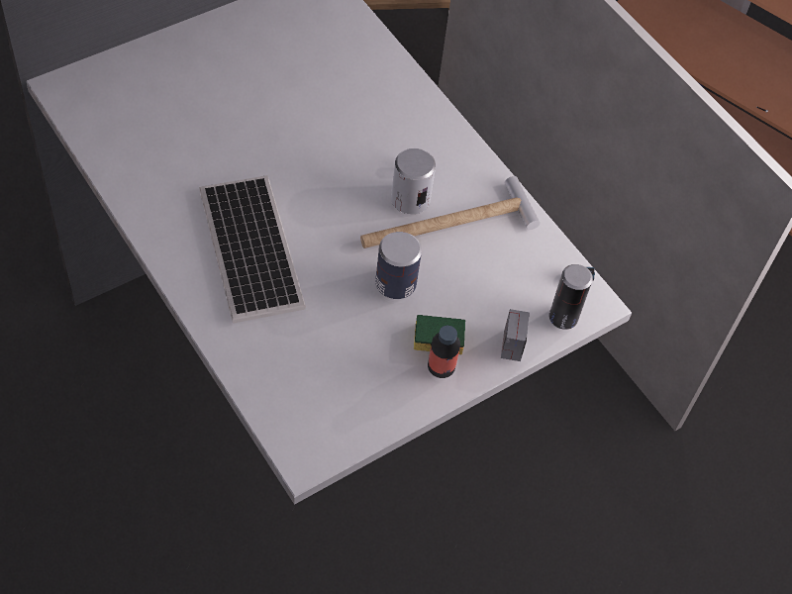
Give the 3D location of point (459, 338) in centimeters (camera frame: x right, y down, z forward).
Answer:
(11.0, 7.1, 219.8)

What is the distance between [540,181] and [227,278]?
110.9 centimetres

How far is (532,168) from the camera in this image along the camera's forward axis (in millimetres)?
3121

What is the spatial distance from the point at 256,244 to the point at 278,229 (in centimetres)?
5.3

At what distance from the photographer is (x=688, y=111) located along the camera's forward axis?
8.191 ft

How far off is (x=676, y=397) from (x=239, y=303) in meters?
1.24

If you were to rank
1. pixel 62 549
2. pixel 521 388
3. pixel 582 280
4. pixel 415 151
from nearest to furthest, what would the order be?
pixel 582 280 < pixel 415 151 < pixel 62 549 < pixel 521 388

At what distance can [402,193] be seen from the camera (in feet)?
7.65

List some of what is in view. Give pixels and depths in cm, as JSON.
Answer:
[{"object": "keyboard", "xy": [251, 249], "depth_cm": 228.9}, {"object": "can", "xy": [398, 264], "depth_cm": 218.0}]

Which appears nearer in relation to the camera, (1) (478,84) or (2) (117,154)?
(2) (117,154)

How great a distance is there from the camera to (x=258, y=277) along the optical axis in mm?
2254

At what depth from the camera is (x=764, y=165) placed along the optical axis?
2371 mm

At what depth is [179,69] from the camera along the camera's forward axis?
2537 mm

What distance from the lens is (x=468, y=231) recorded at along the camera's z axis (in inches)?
93.17

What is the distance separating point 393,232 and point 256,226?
24.9 cm

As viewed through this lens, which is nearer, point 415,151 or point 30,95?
point 415,151

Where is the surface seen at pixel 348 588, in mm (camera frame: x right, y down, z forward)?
(-103, 638, 2793)

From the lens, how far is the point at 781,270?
11.043 ft
